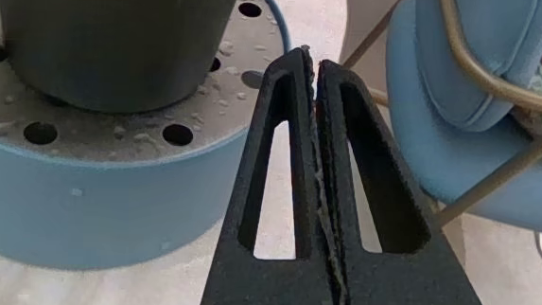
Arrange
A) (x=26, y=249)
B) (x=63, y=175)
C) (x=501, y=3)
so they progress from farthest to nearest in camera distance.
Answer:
(x=501, y=3) > (x=26, y=249) > (x=63, y=175)

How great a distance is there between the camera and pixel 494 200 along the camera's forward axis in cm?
81.1

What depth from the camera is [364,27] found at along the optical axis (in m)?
1.31

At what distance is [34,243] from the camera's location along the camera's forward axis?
0.19 meters

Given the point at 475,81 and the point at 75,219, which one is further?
the point at 475,81

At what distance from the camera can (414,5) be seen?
1.02m

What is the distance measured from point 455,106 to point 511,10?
167mm

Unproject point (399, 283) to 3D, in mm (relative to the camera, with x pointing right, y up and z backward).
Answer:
(17, -17, -84)

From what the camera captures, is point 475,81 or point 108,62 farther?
point 475,81

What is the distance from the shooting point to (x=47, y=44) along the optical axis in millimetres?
160

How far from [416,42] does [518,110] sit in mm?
195

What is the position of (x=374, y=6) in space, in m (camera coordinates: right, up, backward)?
(0.216, 0.308, -1.267)

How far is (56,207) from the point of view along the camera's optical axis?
17.1 cm

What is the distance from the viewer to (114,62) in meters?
0.16

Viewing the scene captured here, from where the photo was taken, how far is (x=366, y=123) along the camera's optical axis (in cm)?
11.9

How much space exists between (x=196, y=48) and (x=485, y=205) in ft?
2.35

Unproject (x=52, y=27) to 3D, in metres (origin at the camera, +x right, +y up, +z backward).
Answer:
(-0.057, 0.033, -0.156)

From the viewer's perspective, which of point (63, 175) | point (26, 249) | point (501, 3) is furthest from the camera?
point (501, 3)

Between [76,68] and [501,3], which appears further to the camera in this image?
[501,3]

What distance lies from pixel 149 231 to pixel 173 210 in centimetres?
1.1

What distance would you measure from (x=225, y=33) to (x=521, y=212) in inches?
27.85

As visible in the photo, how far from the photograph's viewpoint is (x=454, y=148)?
0.82m

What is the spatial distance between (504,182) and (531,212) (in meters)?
0.11
